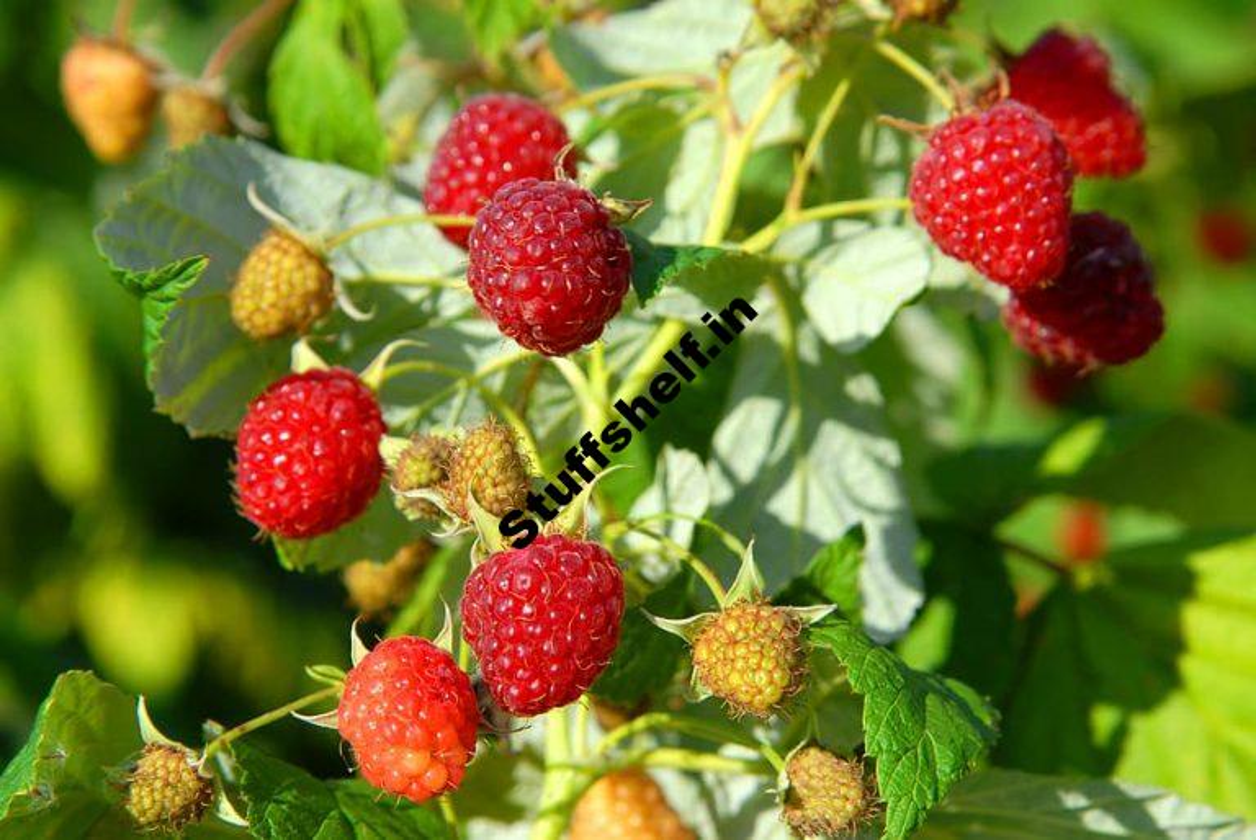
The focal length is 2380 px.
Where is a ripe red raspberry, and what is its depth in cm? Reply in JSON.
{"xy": [996, 193], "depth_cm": 28.7}
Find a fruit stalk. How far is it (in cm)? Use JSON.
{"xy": [265, 721], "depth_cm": 27.6}
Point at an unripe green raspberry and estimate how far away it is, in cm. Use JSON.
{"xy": [751, 657], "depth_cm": 26.6}
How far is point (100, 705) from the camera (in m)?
0.289
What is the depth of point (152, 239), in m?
0.312
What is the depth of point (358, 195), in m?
0.331
